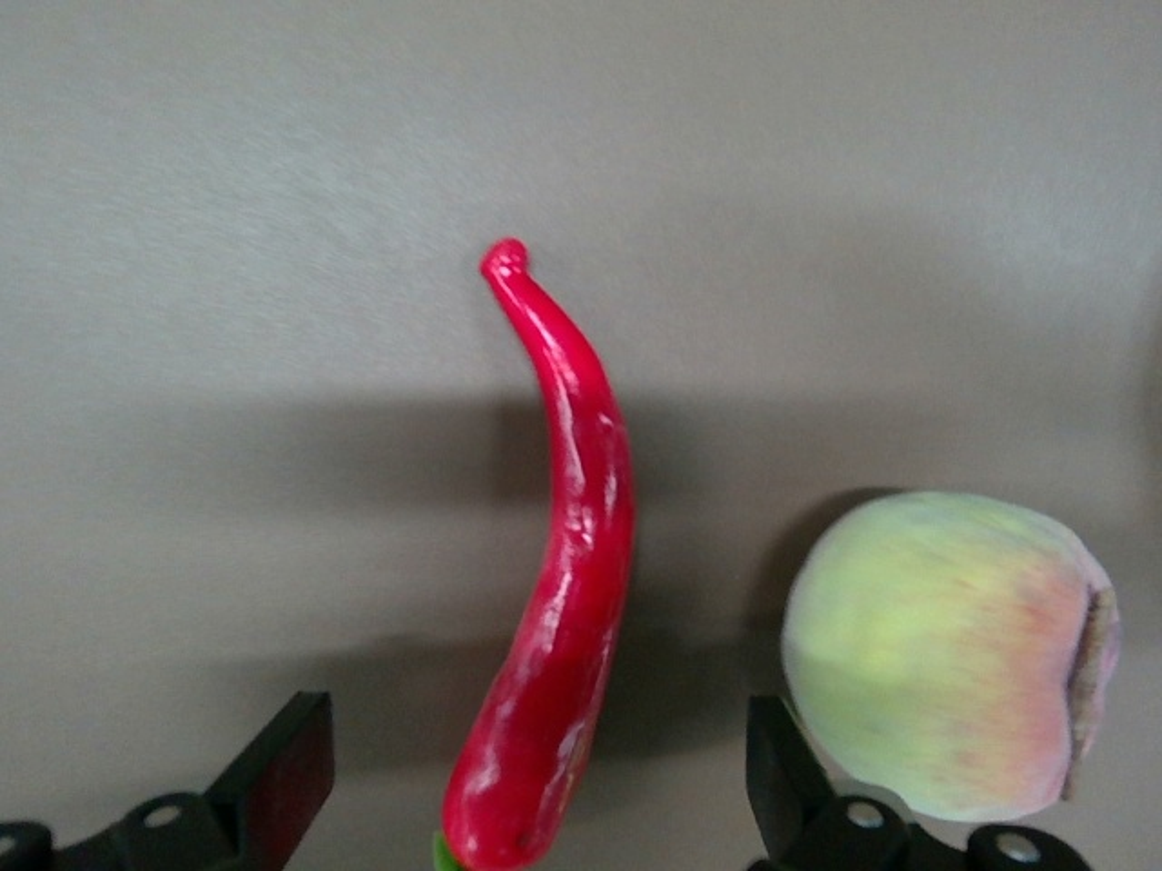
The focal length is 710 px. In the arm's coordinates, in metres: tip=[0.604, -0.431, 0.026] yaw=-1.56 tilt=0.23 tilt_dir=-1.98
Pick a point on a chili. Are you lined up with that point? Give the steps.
Chili: at (521, 761)
Going straight down, the gripper lands at: (541, 707)
Error right in the picture: about -0.005 m
Error up in the picture: about -0.013 m
Picture right, in the arm's axes = (cos(yaw), sin(yaw)) = (cos(-1.56), sin(-1.56)) = (0.011, -1.000)
Picture up, in the arm's axes = (-sin(yaw), cos(yaw)) = (1.000, 0.011)
Move = error right * picture right + error up * picture up = -0.005 * (0.011, -1.000) + (-0.013) * (1.000, 0.011) = (-0.013, 0.005) m
New position = tip + move = (0.604, -0.431) + (-0.013, 0.005) = (0.591, -0.426) m
Distance to move = sqrt((-0.013)^2 + 0.005^2) = 0.014 m
Lined up (within 0.02 m)? 0.014 < 0.02, so yes
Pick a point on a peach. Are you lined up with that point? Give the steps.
Peach: at (950, 630)
Going straight down, the gripper lands at: (541, 707)
Error right in the picture: about 0.085 m
Error up in the picture: about 0.021 m
Picture right, in the arm's axes = (cos(yaw), sin(yaw)) = (cos(-1.56), sin(-1.56)) = (0.011, -1.000)
Picture up, in the arm's axes = (-sin(yaw), cos(yaw)) = (1.000, 0.011)
Move = error right * picture right + error up * picture up = 0.085 * (0.011, -1.000) + 0.021 * (1.000, 0.011) = (0.022, -0.085) m
New position = tip + move = (0.604, -0.431) + (0.022, -0.085) = (0.626, -0.516) m
Distance to move = sqrt(0.022^2 + (-0.085)^2) = 0.088 m
Lined up (within 0.02 m)? 0.088 >= 0.02, so no
